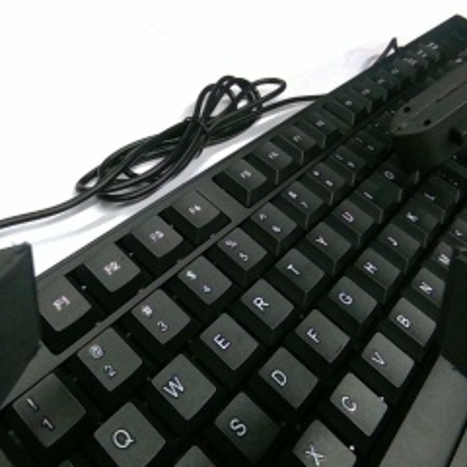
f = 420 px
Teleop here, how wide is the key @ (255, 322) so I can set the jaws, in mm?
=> 16 mm
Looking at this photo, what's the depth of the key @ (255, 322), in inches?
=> 5.2 in
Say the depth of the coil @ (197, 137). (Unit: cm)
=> 19.5 cm
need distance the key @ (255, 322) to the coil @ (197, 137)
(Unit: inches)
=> 3.8 in
